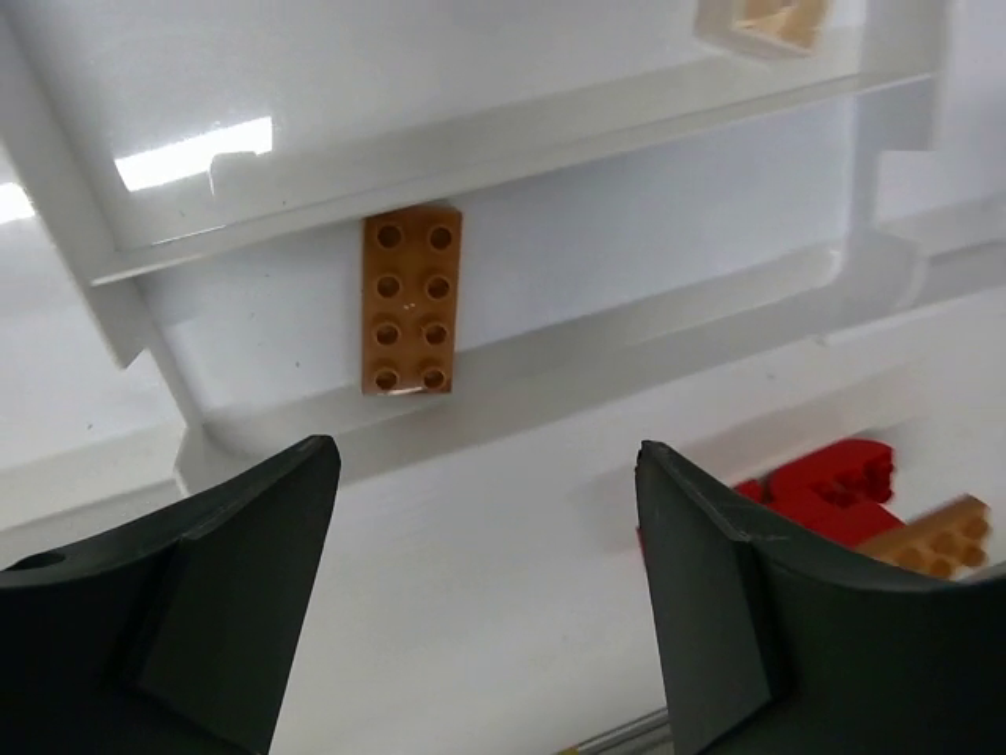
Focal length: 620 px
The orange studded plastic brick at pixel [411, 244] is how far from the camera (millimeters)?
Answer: It's 197mm away.
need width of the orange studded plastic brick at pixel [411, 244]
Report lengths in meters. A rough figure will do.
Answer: That'd be about 0.03m.
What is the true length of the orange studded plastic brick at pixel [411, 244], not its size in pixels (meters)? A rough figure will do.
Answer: About 0.06m.
